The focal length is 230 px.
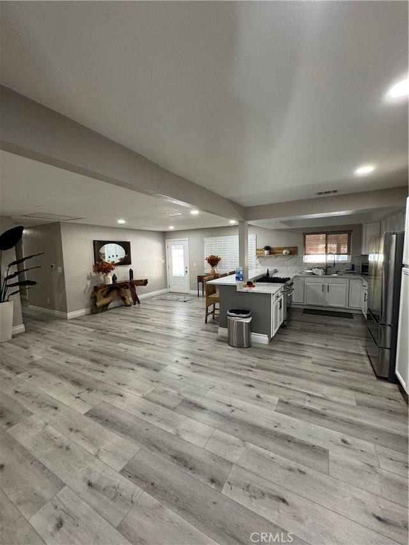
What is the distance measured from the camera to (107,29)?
908mm

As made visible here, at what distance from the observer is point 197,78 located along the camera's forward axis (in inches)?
46.6

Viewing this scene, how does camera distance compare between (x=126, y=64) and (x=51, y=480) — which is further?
(x=51, y=480)

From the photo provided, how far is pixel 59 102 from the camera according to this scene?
1.34m

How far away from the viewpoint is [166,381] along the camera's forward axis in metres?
2.81

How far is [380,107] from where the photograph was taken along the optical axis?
4.72ft

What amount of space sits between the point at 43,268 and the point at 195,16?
22.4ft

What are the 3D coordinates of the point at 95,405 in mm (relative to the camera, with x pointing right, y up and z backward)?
(-1151, -1404, -2393)

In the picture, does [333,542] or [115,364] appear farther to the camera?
[115,364]

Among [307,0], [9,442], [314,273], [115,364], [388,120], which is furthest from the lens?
[314,273]

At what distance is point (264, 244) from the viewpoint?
696 cm

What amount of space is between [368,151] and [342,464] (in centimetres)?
263

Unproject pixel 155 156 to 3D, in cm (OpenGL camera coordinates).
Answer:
(-46, 108, -212)

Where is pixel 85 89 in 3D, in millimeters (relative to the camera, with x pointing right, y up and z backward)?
(-656, 1006, -1247)

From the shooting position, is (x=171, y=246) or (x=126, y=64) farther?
(x=171, y=246)

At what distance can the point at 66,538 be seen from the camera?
4.22 feet

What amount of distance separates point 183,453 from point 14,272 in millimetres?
5261

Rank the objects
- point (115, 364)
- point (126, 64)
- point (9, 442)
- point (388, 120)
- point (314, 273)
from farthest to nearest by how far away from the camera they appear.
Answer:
point (314, 273) > point (115, 364) > point (9, 442) > point (388, 120) > point (126, 64)

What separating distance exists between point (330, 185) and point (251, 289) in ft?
6.46

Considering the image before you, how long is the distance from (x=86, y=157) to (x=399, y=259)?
3.28 meters

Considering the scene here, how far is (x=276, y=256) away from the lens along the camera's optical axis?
6723mm

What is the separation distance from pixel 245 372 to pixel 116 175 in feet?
8.86

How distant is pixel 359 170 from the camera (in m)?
2.57
